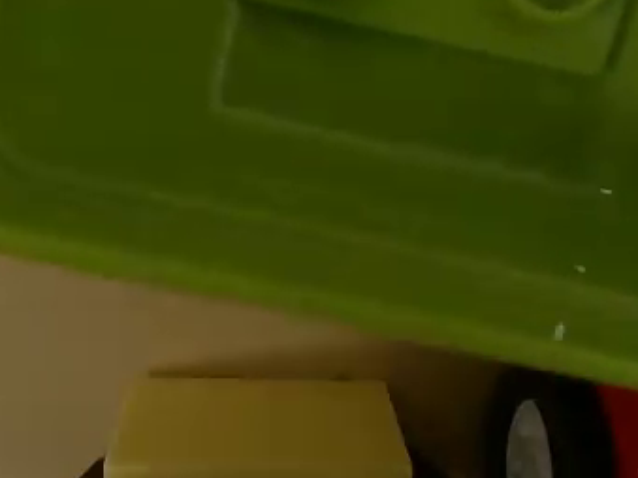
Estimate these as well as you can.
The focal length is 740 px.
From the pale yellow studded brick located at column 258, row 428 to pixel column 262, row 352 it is 16 mm.
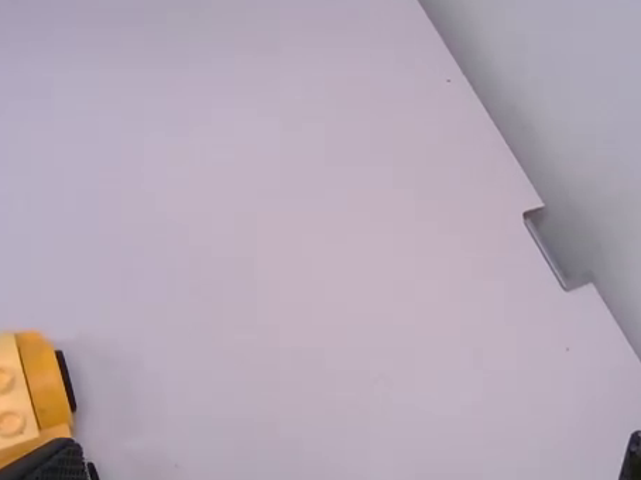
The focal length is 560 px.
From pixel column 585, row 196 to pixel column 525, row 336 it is 135 mm.
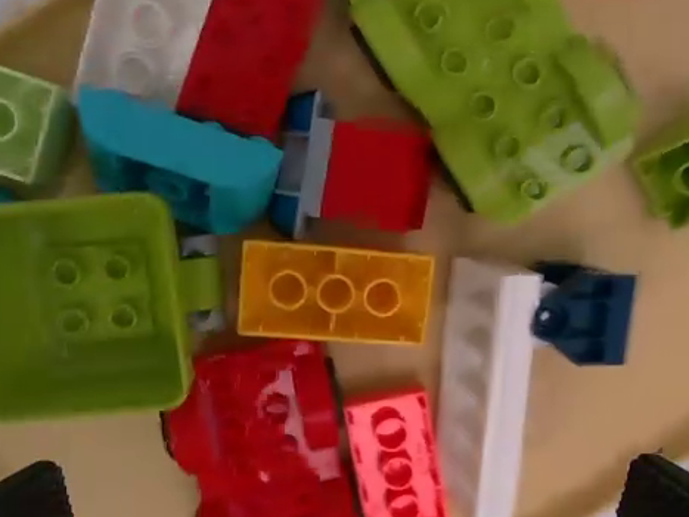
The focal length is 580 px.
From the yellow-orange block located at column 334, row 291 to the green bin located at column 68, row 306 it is 84 mm.
